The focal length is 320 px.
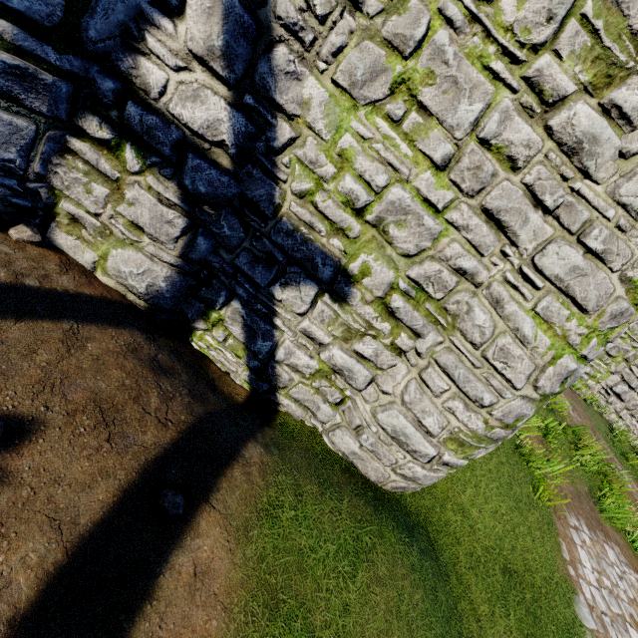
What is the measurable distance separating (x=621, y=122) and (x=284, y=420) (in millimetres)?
4466

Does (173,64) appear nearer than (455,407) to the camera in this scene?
Yes

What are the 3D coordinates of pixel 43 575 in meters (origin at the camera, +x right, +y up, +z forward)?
(-1.45, -1.35, 1.68)

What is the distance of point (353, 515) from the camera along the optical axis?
323cm

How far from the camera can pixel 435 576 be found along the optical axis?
3.56 m

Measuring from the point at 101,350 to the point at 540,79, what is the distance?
14.3ft

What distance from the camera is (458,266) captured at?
317 centimetres

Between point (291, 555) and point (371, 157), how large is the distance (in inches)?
138

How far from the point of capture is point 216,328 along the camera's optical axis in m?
3.99

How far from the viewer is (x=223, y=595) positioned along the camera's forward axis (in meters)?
2.11

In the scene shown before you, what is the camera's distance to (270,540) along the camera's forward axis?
2551 mm

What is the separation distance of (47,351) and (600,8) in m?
4.97

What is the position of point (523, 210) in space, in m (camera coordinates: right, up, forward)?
(1.89, 1.00, 2.94)

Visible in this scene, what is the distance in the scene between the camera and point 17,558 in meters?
1.66

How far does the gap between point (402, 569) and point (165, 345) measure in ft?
11.2

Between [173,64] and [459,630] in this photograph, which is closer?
[173,64]

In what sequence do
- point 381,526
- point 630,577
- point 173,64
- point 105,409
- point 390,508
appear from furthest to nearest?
point 630,577, point 390,508, point 381,526, point 173,64, point 105,409

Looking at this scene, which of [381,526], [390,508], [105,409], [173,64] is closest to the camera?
[105,409]

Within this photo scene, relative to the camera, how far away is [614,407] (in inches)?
514

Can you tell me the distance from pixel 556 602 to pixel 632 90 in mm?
6088

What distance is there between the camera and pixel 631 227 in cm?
269

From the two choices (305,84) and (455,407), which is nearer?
(305,84)

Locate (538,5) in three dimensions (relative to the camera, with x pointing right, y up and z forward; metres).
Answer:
(1.67, 2.39, 2.43)
